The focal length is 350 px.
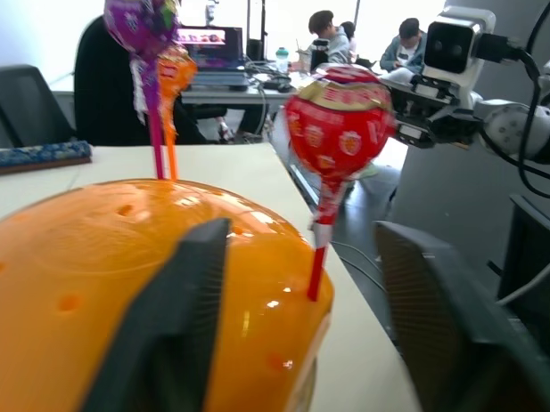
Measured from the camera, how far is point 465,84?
0.32 m

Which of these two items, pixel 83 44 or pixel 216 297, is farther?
pixel 83 44

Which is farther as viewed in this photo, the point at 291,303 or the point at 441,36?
the point at 441,36

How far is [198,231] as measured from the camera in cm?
9.6

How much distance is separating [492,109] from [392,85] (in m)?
0.10

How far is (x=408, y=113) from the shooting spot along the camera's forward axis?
35.3cm

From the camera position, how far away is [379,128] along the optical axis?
0.10m

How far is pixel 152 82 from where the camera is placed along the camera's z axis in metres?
0.17

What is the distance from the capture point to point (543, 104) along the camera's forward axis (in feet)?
1.13

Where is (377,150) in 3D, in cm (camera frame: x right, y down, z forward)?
(3.0, -1.6, 10.3)

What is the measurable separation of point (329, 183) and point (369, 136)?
0.02 m

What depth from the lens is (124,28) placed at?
0.15 m

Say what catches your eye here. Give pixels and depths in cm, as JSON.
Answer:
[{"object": "red stick", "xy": [320, 258], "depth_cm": 13.2}]

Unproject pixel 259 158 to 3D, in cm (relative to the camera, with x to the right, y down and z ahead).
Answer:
(-3.5, -11.0, 82.1)

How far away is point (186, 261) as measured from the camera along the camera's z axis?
7.9 centimetres

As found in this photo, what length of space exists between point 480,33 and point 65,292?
35.4cm

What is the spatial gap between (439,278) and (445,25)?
307 millimetres
